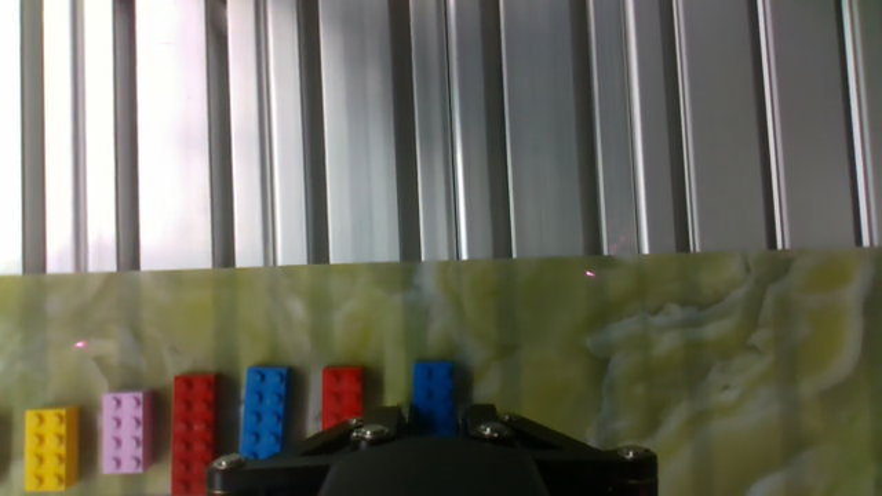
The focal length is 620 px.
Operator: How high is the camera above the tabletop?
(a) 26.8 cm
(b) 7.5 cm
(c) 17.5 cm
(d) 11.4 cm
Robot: a
